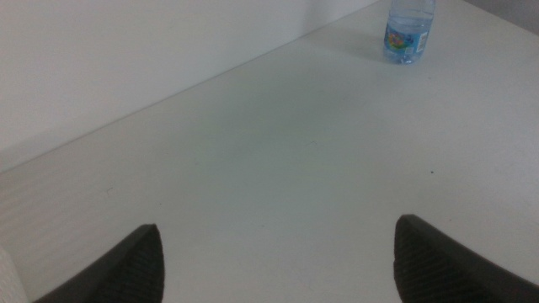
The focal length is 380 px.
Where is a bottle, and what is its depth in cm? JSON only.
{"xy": [408, 30], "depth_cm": 57.5}
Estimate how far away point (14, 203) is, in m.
0.51
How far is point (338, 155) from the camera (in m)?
0.51
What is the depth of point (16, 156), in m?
0.53
